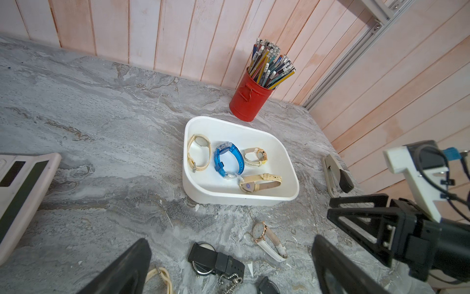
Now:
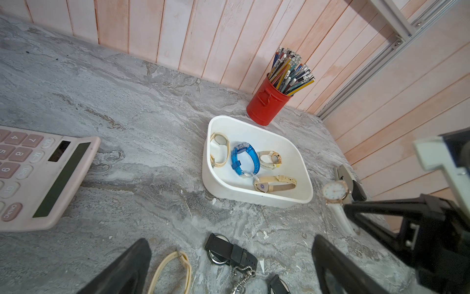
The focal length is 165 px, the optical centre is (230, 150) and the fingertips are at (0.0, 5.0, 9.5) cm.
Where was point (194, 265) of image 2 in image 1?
[177, 279]
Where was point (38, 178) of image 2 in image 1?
out of view
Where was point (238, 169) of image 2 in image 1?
[221, 170]
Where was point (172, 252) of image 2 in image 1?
[152, 270]
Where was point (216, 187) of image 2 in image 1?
[197, 193]
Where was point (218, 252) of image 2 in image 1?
[202, 263]
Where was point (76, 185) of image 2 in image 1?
[32, 210]
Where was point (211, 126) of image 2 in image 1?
[189, 129]
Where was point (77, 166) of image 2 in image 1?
[32, 189]
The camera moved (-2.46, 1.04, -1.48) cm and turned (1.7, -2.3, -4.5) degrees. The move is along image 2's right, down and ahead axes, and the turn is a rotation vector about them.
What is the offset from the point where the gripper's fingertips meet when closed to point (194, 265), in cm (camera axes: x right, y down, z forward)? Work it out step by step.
Same point in image 1: (177, 279)
Lens distortion: small
With the camera's turn undone = (177, 279) rotated by (-1.7, 2.3, 4.5) degrees = (173, 281)
Parallax in x = 173 - 194 = -21 px
Pixels from centre = 173 - 230 = -57 px
Depth = (focal length * move right - pixels from centre * move ahead) / parallax = (165 * (-2.46) - (-57) * (-1.48)) / (-21) = (-405.9 - 84.36) / (-21) = -490.26 / (-21) = 23.3 cm
Right of the camera ~ -5.1 cm
Down from the camera ~ 15.3 cm
Offset = (right, down, depth) - fingertips = (-5.1, 15.3, 23.3) - (0.0, 5.0, 9.5) = (-5.1, 10.3, 13.8) cm
Would closing now pinch that exact spot? no
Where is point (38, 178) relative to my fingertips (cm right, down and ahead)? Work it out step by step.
Same point in image 1: out of view, so can't triangulate
Depth ~ 19.4 cm
Right of the camera ~ -22.7 cm
Down from the camera ~ 3.1 cm
Offset = (right, down, depth) - fingertips = (-22.7, 3.1, 19.4) - (0.0, 5.0, 9.5) = (-22.7, -1.9, 9.9) cm
Would closing now pinch that exact spot? no
